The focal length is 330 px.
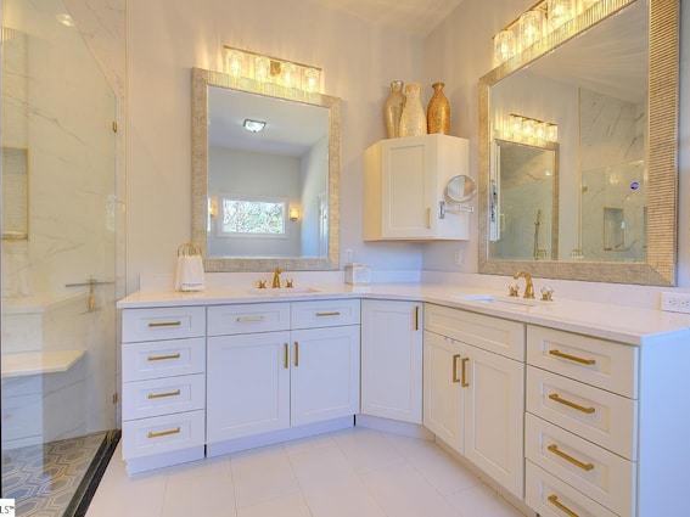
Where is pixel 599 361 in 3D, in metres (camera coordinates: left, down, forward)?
(-0.83, 0.34, 1.08)

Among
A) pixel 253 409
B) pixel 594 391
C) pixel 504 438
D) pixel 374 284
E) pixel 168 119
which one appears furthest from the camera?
pixel 374 284

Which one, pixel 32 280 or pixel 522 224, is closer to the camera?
pixel 32 280

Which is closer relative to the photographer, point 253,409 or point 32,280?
point 32,280

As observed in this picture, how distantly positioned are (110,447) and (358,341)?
1.54 m

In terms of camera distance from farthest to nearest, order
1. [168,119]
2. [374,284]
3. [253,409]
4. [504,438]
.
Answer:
[374,284] > [168,119] > [253,409] > [504,438]

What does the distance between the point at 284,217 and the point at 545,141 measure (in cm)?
172

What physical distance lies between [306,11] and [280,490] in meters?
3.09

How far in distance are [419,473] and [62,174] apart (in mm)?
2331

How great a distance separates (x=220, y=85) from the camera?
7.39 ft

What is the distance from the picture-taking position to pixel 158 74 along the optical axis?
84.9 inches

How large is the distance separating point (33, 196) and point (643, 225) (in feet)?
8.70

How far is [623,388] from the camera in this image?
101cm

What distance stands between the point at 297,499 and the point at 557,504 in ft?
3.45

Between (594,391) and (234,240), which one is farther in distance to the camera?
(234,240)

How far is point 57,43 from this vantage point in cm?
163

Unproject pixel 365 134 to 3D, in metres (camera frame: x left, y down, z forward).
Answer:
(-0.17, -1.01, 2.71)

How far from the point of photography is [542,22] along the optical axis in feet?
6.32

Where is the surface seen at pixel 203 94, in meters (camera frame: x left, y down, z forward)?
(0.93, -1.09, 2.22)

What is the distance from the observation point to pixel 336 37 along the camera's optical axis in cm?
260

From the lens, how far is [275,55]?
2429 millimetres

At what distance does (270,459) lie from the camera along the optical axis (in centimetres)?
182

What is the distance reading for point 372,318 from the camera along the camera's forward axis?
2086mm
